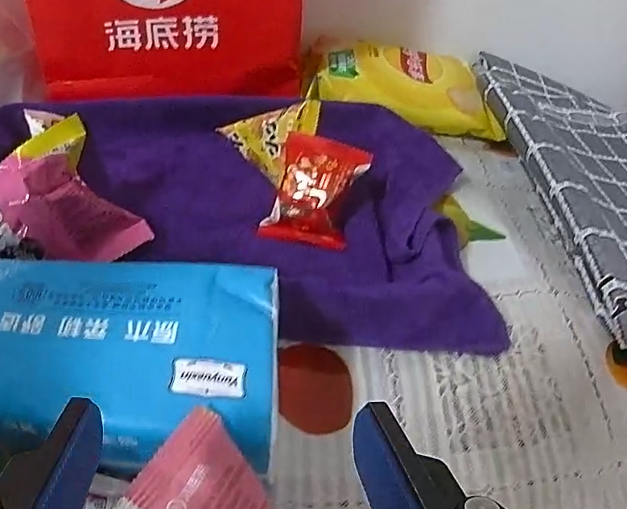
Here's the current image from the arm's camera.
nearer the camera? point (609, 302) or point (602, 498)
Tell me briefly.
Between point (609, 302) and point (602, 498), the lens is nearest to point (602, 498).

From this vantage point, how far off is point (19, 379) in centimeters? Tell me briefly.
Point (19, 379) lies at roughly 16.0 cm from the camera.

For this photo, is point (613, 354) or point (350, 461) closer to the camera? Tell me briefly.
Measured from the camera, the closer of point (613, 354) and point (350, 461) is point (350, 461).

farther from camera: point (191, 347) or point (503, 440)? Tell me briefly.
Seen from the camera, of point (191, 347) and point (503, 440) the further one is point (503, 440).

